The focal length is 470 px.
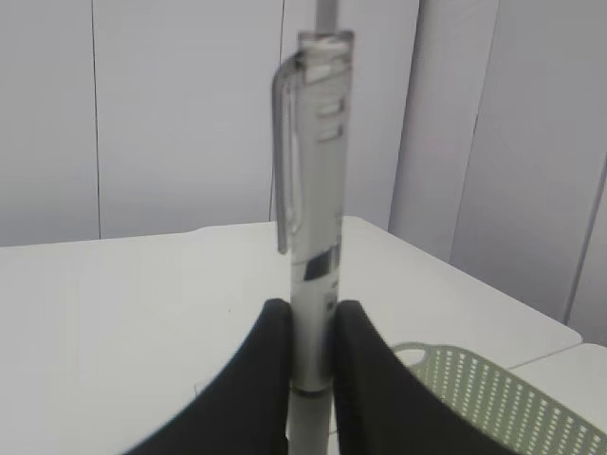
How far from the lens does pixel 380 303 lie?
74.3 cm

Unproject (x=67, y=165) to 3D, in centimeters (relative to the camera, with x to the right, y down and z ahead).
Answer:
(-46.0, -9.1, 91.4)

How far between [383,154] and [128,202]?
696 mm

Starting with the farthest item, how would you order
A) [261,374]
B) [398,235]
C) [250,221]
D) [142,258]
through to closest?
[398,235]
[250,221]
[142,258]
[261,374]

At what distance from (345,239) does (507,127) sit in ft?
1.481

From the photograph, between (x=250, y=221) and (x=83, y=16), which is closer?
(x=83, y=16)

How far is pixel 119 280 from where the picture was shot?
28.47 inches

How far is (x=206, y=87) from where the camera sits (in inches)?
39.28

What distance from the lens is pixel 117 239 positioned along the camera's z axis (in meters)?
0.881

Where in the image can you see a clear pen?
[315,209]

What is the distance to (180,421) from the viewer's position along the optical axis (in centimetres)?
7.0

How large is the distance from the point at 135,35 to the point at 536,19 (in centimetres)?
81.6

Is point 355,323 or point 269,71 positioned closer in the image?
point 355,323

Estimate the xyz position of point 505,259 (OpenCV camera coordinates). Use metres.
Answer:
(0.471, 0.111, 1.102)

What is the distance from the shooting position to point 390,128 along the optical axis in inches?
51.38

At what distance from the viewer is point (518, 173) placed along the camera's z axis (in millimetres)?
1053

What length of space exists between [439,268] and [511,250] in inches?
10.81

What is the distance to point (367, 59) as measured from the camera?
120.1 centimetres
